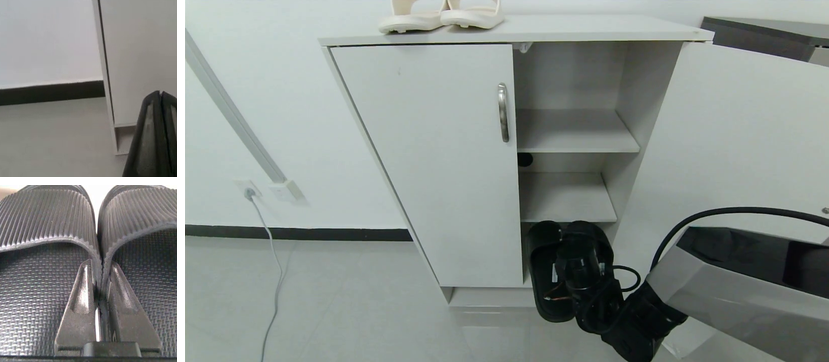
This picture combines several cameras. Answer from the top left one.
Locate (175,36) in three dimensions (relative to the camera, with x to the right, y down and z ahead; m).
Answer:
(0.134, -0.080, 0.374)

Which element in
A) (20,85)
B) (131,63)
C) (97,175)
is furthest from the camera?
(20,85)

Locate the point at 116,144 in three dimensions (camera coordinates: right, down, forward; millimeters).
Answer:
(62, 124, 548)

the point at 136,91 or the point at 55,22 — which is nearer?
the point at 136,91

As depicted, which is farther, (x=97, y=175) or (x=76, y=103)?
(x=76, y=103)

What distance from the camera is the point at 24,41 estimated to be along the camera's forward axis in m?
0.632

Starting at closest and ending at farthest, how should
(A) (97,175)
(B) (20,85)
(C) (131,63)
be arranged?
1. (C) (131,63)
2. (A) (97,175)
3. (B) (20,85)

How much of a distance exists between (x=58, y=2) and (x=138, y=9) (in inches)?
10.56

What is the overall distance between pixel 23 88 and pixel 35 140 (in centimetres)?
14.2

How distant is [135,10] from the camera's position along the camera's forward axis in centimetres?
35.0

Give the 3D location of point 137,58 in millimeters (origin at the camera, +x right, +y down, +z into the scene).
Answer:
(79, -49, 399)

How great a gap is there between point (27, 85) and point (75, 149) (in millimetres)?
218

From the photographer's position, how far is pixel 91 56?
64.6 centimetres

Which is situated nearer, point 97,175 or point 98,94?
point 97,175

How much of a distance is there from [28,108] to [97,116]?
7.46 inches

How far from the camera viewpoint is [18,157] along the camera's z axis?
2.063 ft

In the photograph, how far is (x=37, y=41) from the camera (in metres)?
0.630

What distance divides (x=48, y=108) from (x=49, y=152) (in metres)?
0.132

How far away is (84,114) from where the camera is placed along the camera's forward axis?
0.679 metres

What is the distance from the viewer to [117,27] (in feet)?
1.204

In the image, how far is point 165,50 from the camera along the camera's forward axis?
39.0cm

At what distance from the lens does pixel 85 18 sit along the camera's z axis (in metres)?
0.588

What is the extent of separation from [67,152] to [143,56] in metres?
0.329
